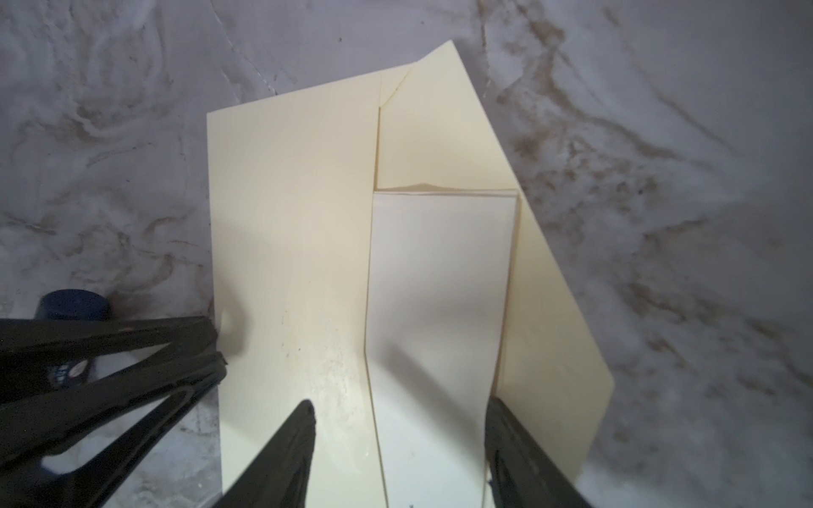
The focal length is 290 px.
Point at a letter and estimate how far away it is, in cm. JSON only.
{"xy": [440, 272], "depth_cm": 10.9}
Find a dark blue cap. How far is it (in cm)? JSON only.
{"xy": [73, 303], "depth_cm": 15.3}
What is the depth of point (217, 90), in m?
0.145
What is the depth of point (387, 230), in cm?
11.6
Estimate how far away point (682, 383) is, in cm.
9.3
